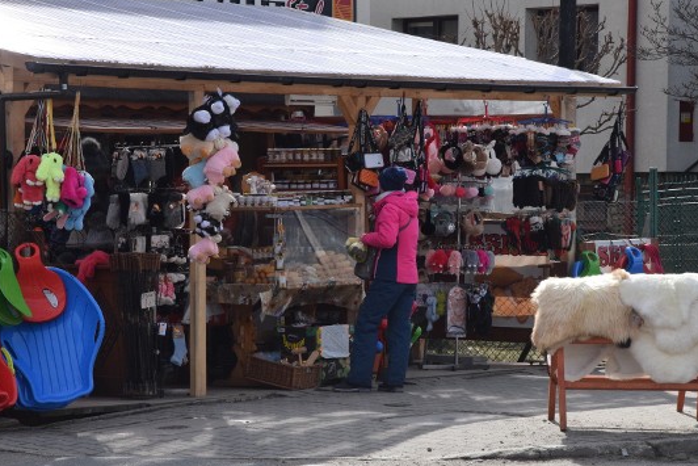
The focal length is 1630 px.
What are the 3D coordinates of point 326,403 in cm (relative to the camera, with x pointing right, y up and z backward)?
(-18, -137, -1305)

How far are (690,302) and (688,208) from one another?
9.19 meters

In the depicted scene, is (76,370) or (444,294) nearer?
(76,370)

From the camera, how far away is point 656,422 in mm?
12003

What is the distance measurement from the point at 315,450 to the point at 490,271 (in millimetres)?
5774

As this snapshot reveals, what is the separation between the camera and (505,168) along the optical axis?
16520 millimetres

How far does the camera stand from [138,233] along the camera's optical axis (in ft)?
44.5

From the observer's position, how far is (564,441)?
11.0 m

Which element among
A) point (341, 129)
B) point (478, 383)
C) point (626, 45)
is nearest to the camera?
point (478, 383)

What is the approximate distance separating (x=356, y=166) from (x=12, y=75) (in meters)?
3.51

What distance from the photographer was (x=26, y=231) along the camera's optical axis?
12.5 metres

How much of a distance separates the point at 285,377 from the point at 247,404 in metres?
1.07

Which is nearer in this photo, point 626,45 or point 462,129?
point 462,129

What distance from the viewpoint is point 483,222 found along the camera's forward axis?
1641 centimetres

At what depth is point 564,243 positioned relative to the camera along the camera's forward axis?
16.5 m

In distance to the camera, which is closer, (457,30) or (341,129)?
(341,129)

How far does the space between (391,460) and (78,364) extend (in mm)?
2988

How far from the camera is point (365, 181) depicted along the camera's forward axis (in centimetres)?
1470

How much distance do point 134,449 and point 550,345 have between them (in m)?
2.96

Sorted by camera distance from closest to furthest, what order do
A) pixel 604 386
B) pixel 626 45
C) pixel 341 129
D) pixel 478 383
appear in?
pixel 604 386, pixel 478 383, pixel 341 129, pixel 626 45

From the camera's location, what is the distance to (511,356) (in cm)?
1751

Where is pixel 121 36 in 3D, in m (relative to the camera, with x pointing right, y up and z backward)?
(-1.98, 1.72, -14.17)

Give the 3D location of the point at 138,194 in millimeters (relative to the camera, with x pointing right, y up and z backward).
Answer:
(-1740, 314, -13431)
